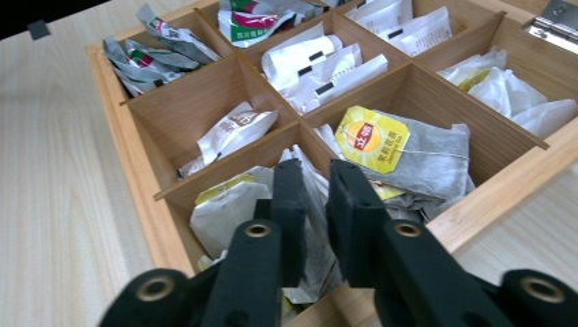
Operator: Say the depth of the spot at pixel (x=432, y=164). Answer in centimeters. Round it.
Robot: Approx. 14 cm.
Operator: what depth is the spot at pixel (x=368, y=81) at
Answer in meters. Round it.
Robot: Approx. 0.15 m.
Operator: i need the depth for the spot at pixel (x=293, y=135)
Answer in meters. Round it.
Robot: Approx. 0.14 m.
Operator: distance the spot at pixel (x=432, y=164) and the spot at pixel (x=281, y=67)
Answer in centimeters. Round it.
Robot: Approx. 10 cm.
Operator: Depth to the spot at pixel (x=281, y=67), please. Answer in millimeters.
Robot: Approx. 182 mm.
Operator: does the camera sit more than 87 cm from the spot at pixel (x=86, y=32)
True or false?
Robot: False.
